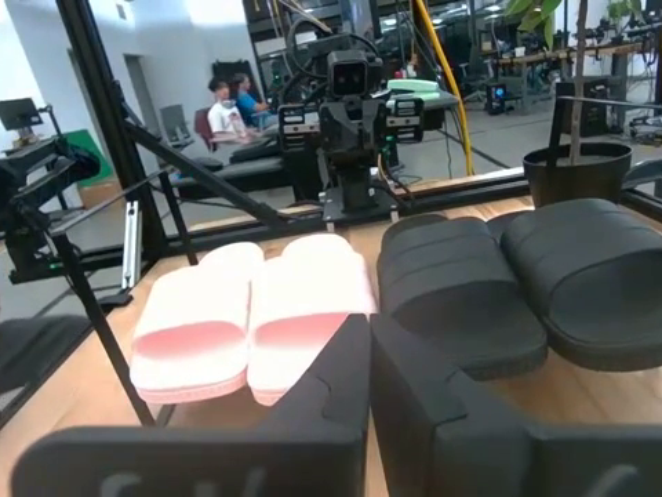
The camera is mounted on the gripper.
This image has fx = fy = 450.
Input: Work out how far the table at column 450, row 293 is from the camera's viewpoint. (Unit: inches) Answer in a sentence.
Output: In this image, the depth of the table at column 450, row 293 is roughly 11.6 in.
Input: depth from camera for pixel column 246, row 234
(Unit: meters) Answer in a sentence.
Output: Relative to the camera, pixel column 246, row 234 sits at a depth of 0.762 m.
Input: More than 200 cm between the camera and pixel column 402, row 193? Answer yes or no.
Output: No.
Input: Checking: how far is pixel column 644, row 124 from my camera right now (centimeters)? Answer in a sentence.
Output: From the viewpoint of this photo, pixel column 644, row 124 is 408.7 cm away.
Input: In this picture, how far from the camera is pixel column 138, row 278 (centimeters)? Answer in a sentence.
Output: Pixel column 138, row 278 is at a depth of 69.3 cm.
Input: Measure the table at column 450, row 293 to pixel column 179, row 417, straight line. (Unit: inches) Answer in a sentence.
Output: The real-world distance between the table at column 450, row 293 and pixel column 179, row 417 is approximately 9.6 in.
